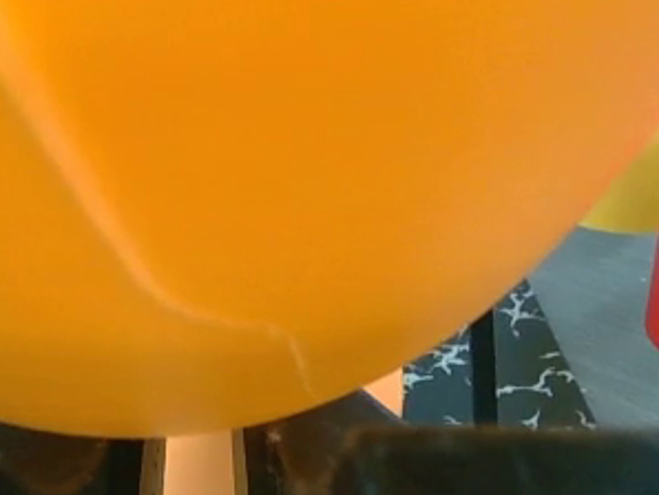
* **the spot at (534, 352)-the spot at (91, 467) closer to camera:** the spot at (91, 467)
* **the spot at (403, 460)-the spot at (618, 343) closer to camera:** the spot at (403, 460)
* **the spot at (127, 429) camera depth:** 0.077 metres
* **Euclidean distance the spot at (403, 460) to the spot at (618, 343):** 0.599 metres
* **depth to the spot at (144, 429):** 0.077 metres
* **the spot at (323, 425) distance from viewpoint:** 0.083 metres
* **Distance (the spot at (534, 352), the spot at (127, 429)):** 0.515 metres
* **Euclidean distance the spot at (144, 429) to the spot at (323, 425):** 0.017 metres
